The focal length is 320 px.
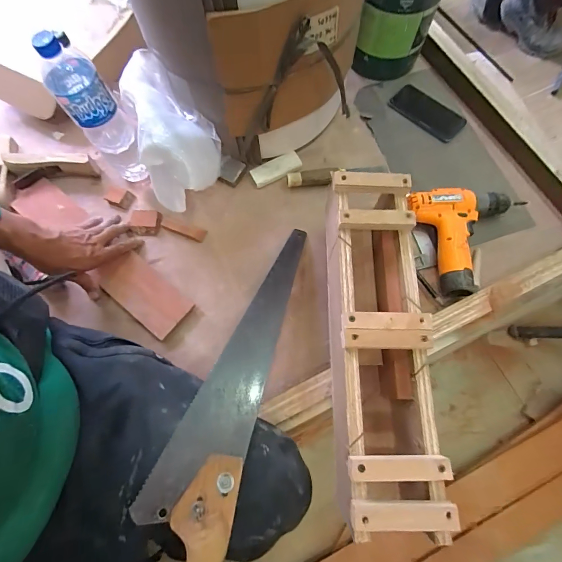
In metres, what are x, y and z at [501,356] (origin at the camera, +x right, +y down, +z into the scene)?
(0.580, 0.197, 0.845)

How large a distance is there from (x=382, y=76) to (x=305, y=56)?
0.33 meters

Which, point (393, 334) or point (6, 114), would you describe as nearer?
point (393, 334)

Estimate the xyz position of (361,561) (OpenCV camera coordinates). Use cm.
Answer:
(17.4, 60.8, 69.7)

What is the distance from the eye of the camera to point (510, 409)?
810mm

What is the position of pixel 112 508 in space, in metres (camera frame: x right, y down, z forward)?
(-0.194, 0.261, 0.368)

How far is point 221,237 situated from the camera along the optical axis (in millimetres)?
628

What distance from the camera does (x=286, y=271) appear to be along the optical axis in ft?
1.80

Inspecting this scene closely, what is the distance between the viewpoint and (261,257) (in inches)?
23.97

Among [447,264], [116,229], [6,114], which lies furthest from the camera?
[6,114]

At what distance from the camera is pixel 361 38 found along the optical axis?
2.113 feet

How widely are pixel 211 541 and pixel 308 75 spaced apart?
0.62m

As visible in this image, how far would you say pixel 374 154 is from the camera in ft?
2.16

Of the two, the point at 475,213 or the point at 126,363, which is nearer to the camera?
the point at 126,363

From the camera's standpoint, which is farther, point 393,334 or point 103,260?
point 103,260

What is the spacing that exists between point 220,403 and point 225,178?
16.70 inches

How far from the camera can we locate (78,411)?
0.38m

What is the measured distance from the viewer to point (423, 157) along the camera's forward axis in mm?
656

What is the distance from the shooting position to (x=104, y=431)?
37.8 cm

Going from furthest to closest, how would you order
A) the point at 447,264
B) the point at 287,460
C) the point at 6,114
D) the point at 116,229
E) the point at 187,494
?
the point at 6,114 > the point at 116,229 > the point at 447,264 > the point at 287,460 > the point at 187,494

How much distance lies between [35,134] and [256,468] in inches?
32.32

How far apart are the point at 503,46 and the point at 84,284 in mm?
1537

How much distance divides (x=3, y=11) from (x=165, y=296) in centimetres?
87.7
